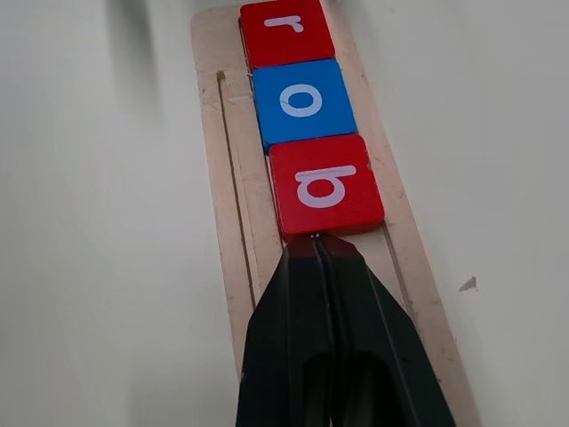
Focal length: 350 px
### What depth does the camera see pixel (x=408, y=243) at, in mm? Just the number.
109

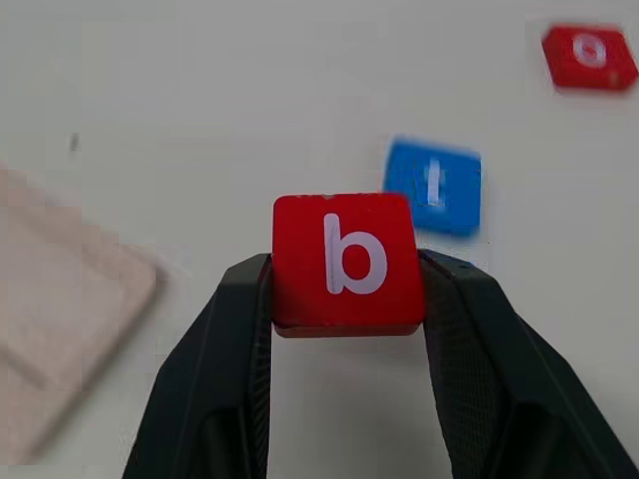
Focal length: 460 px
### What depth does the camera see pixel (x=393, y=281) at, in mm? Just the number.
93

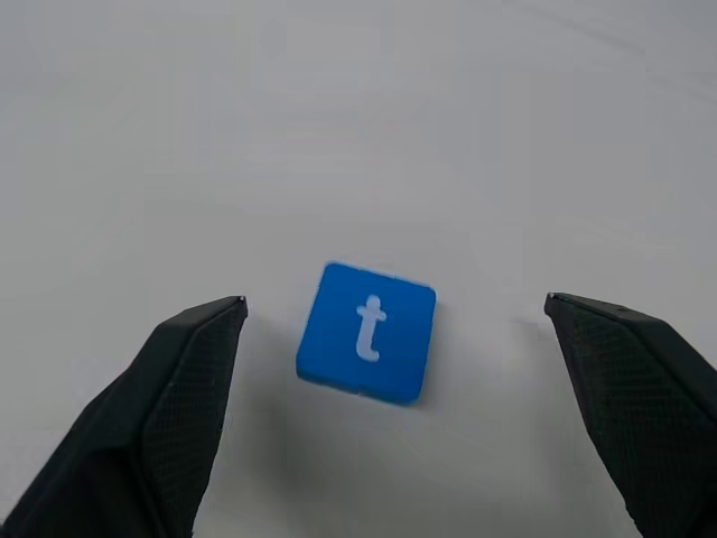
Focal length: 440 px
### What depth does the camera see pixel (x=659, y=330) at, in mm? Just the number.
71

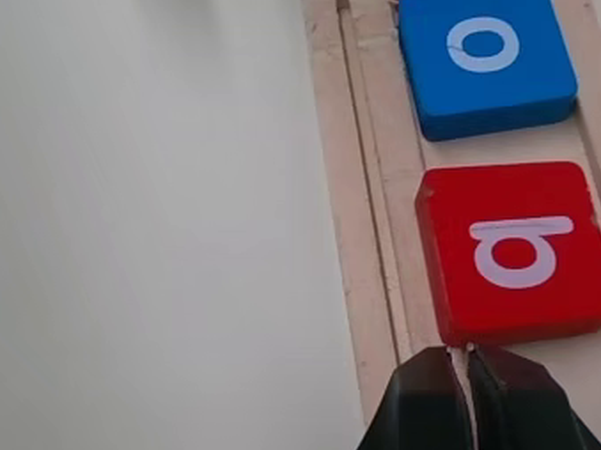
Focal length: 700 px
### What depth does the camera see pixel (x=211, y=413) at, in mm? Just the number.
128

